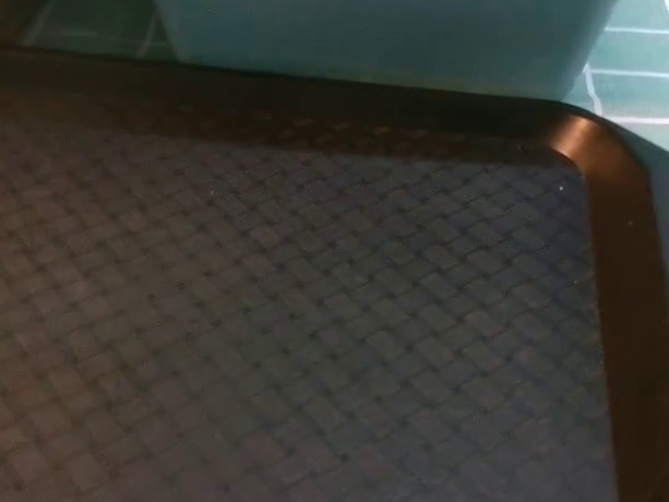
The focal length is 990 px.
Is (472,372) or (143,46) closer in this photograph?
(472,372)

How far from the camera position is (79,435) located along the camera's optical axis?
10.77 inches

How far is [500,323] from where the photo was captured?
0.31m

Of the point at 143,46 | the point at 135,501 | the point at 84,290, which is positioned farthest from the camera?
the point at 143,46

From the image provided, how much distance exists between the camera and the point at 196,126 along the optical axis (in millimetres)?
392

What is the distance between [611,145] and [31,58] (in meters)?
0.23

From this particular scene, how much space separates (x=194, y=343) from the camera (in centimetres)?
30.1

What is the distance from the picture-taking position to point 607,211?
34.8 centimetres

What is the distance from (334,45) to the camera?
0.40m

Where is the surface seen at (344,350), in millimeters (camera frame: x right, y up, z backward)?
(3, -30, -299)

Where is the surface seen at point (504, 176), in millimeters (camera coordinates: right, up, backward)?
(64, 28, -370)

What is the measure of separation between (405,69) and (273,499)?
20.9 cm

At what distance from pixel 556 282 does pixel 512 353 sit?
1.48 inches

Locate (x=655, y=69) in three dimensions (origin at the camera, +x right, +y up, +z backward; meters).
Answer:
(0.150, 0.085, -0.461)

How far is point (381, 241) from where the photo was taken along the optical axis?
1.106 ft

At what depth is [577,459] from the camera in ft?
0.89

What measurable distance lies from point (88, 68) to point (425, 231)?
15.5 centimetres

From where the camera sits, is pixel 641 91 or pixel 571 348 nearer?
pixel 571 348

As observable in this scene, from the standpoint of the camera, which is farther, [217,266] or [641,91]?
[641,91]

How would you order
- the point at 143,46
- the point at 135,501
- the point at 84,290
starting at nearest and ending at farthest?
the point at 135,501
the point at 84,290
the point at 143,46

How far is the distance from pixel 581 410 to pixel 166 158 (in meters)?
0.18

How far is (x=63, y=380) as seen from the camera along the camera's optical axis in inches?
11.37

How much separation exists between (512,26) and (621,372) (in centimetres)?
15.5
